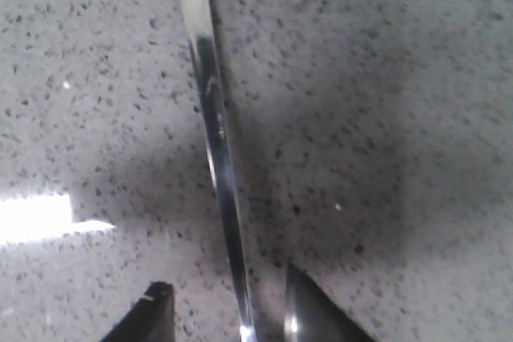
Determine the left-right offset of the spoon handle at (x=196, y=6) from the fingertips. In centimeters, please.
1.2 cm left
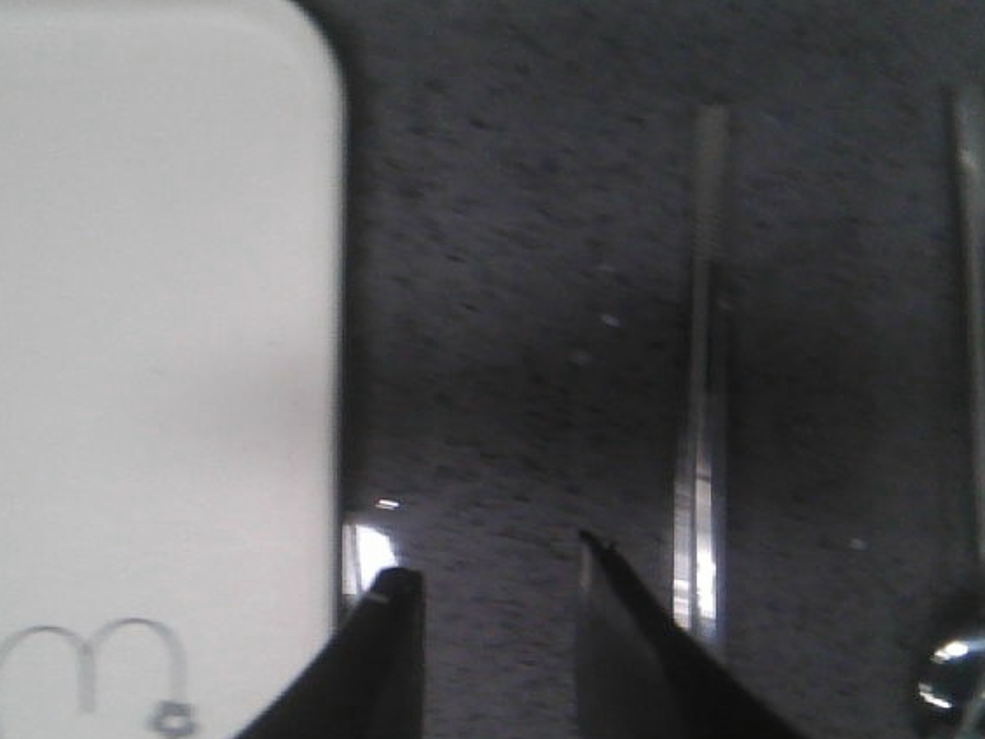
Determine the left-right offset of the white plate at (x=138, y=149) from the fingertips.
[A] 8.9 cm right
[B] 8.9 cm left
[B]
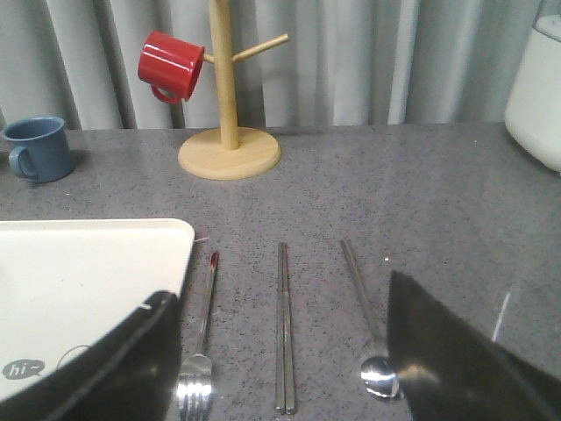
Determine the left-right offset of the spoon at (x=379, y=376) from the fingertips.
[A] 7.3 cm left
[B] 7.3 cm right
[B]
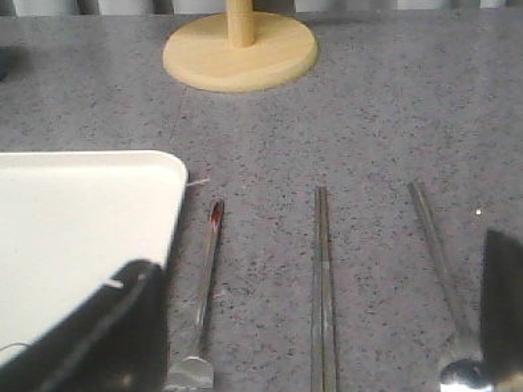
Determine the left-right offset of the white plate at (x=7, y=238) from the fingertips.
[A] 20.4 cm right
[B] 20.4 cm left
[B]
